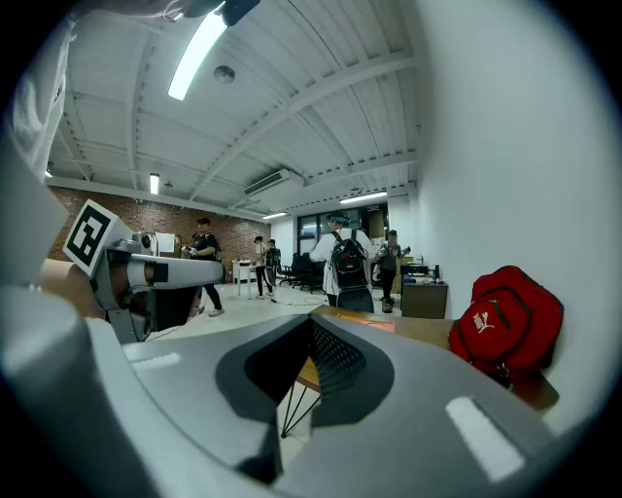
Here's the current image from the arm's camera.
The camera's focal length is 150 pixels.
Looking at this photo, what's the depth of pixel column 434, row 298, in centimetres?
120.6 cm
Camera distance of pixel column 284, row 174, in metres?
2.683 m
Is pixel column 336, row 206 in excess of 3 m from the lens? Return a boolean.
True
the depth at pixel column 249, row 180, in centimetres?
337.0 cm
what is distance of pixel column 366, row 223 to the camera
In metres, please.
4.248 m
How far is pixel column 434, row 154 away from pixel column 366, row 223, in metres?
3.100 m
